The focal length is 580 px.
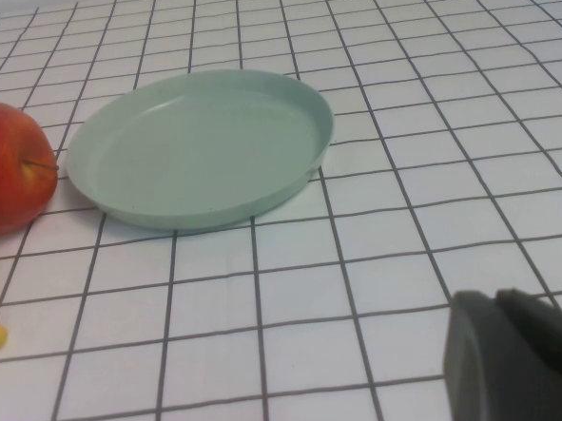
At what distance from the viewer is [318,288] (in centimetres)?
32.0

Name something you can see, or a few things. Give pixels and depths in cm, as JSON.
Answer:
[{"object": "apple", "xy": [5, 169], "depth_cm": 34.2}, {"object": "green-blue plate", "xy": [200, 145], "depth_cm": 43.4}]

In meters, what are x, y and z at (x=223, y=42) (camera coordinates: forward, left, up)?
(0.574, 0.056, 0.165)

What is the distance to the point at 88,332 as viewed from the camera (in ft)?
1.02

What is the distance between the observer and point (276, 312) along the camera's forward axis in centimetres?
31.0

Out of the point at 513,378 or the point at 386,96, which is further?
the point at 386,96

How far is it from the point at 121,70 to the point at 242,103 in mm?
144

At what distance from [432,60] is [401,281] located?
0.26 metres

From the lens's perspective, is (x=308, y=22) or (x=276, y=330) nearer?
(x=276, y=330)

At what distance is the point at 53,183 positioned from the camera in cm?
37.9

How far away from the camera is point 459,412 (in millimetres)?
109

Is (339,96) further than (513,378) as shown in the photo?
Yes

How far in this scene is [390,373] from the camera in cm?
27.6

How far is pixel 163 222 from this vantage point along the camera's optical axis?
1.165ft

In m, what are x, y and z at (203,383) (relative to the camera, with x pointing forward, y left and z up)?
(0.281, 0.038, -0.085)

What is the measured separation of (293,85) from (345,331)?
9.18 inches

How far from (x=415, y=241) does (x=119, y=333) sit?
0.578 ft

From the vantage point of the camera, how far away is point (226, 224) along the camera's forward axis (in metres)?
0.37
